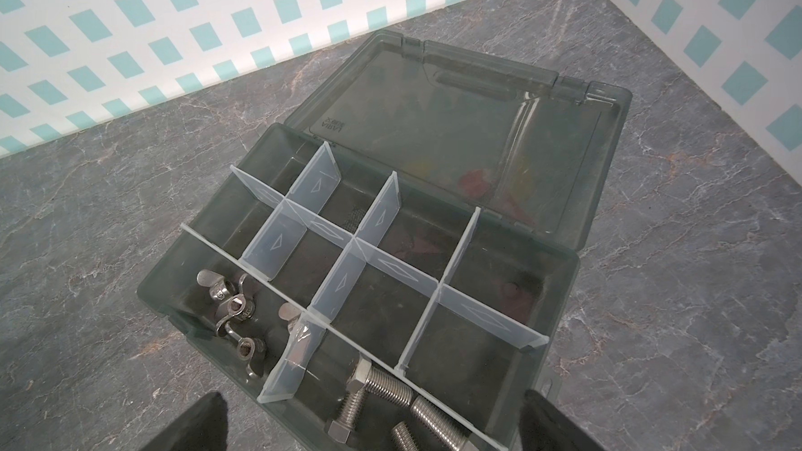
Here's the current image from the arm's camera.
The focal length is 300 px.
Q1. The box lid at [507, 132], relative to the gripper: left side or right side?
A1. right

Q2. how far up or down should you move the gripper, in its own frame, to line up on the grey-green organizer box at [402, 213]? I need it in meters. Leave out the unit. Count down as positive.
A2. 0.023

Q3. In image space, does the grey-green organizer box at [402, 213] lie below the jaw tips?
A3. No.

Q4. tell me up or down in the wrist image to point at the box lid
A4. up

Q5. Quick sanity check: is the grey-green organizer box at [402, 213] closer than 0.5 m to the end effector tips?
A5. Yes.

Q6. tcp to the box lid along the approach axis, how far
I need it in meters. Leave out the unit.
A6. 0.268

